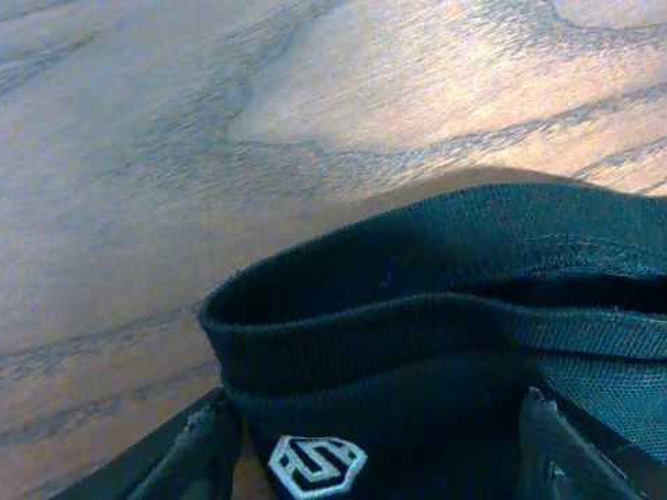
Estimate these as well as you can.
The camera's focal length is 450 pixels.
Operator: Which image direction, left or right, takes a centred tool away from the black fabric located at 634,300?
Robot: Left
Operator: Which side of the black fabric located at 634,300 do I nudge, left or right, so it ends up farther from the middle of the image?
Robot: Left
